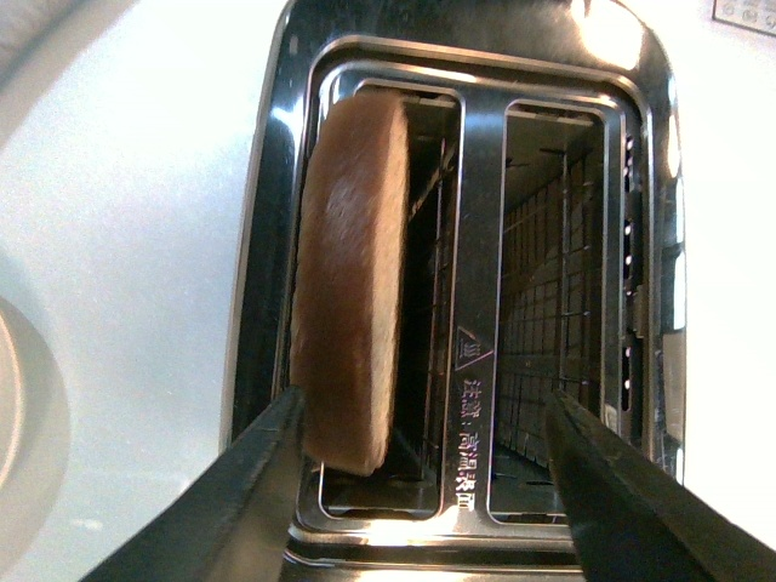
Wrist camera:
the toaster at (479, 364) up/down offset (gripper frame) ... down: 0.03 m
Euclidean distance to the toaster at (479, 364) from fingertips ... 0.06 m
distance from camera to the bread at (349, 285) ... 0.11 m
